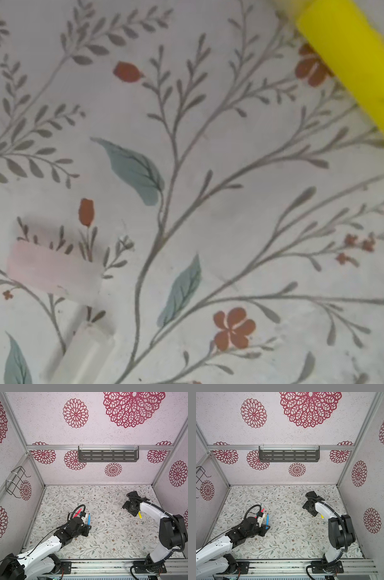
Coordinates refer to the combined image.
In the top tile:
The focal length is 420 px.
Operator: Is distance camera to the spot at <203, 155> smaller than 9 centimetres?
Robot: no
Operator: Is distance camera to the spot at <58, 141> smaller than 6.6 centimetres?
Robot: no
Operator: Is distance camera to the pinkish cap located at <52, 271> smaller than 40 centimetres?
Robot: yes
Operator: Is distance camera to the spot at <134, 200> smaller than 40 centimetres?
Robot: yes
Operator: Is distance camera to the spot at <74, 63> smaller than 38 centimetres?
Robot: yes
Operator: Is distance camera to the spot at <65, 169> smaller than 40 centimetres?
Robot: yes
